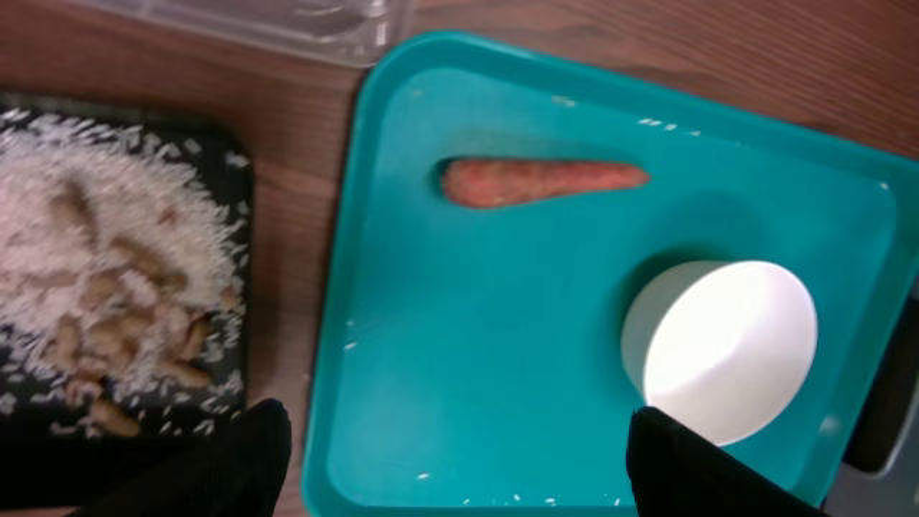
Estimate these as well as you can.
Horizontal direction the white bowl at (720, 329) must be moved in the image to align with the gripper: left.
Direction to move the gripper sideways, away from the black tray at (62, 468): right.
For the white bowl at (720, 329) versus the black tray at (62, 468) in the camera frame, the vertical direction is up.
